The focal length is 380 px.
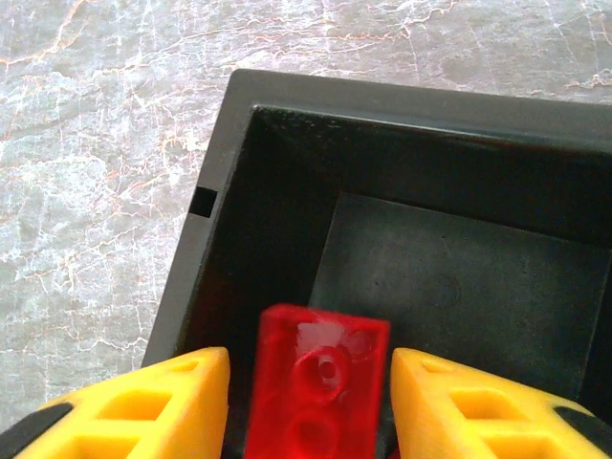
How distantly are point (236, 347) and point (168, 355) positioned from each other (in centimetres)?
2.5

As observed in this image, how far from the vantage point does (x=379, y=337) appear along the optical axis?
0.101m

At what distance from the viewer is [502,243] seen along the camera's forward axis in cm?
13.5

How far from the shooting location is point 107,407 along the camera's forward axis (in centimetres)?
6.5

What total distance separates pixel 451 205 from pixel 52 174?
0.773 feet

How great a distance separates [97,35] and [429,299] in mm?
256

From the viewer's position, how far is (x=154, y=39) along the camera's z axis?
0.719 ft

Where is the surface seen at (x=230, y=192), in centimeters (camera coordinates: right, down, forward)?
(-1.9, -0.8, 9.1)

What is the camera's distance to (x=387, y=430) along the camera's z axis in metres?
0.133

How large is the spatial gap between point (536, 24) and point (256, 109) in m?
0.127

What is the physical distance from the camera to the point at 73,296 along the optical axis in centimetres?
20.9

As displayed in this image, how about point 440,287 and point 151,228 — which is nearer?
point 440,287

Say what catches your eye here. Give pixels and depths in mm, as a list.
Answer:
- blurred red brick [320, 383]: 101 mm
- red-filled bin [288, 143]: 108 mm

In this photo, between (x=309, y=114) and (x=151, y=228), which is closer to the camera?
(x=309, y=114)

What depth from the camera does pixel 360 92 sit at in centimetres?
8.2

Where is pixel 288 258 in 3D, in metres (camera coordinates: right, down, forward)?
(-0.007, 0.011, 0.128)

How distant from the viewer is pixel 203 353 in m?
0.085

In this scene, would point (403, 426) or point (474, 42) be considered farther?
point (474, 42)
